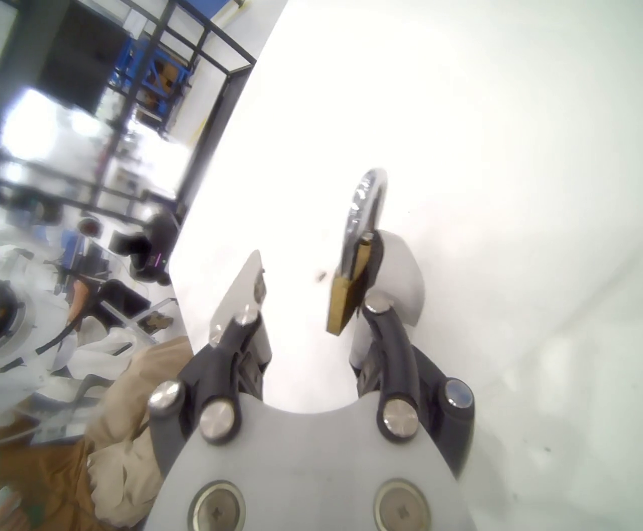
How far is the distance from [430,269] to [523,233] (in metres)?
0.04

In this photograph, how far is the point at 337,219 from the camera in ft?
0.58

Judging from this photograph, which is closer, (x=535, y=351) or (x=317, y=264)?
(x=535, y=351)

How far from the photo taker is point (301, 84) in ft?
0.88

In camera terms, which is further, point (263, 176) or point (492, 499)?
point (263, 176)

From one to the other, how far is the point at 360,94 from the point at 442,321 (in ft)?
0.60

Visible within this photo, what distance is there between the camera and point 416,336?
0.12 metres

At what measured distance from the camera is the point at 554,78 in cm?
10.4

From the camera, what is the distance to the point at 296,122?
0.825 feet

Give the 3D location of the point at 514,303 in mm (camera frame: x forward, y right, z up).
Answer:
(98, 83, -20)

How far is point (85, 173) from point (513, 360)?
309.5 centimetres

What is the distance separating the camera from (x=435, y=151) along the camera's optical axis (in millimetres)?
139

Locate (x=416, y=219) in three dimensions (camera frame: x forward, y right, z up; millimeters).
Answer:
(137, 56, 20)

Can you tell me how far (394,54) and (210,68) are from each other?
3.54 meters

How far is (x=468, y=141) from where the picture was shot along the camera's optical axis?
0.13m

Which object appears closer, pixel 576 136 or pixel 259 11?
pixel 576 136

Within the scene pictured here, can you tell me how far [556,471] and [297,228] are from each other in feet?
0.64

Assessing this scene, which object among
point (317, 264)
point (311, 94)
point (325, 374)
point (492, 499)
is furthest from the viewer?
point (311, 94)

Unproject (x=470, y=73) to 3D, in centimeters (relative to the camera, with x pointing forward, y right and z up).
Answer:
(13.4, 9.0, 10.6)

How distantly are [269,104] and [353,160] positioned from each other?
0.20m

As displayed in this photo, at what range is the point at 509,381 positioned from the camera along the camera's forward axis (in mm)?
92

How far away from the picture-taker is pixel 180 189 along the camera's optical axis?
1149mm

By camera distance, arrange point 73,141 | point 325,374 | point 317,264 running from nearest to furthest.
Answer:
point 325,374, point 317,264, point 73,141
